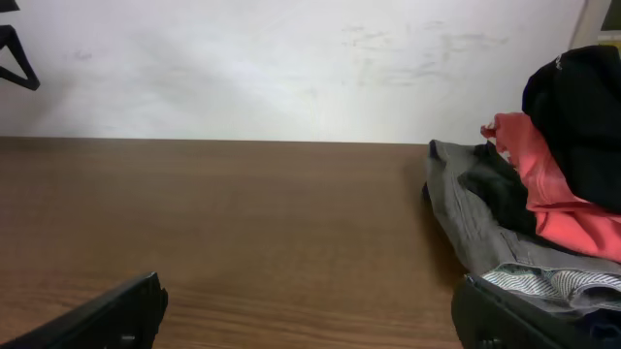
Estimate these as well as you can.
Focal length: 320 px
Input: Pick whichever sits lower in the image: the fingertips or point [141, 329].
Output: In the image, point [141, 329] appears lower than the fingertips.
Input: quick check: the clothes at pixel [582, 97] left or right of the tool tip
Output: Right, no doubt.
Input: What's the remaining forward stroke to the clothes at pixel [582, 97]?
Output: Close to 20.6 cm.
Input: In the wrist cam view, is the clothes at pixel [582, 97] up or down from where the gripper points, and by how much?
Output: 1.9 cm up in the wrist view.
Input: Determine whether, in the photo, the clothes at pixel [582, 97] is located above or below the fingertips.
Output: The clothes at pixel [582, 97] appears above the fingertips in the photo.
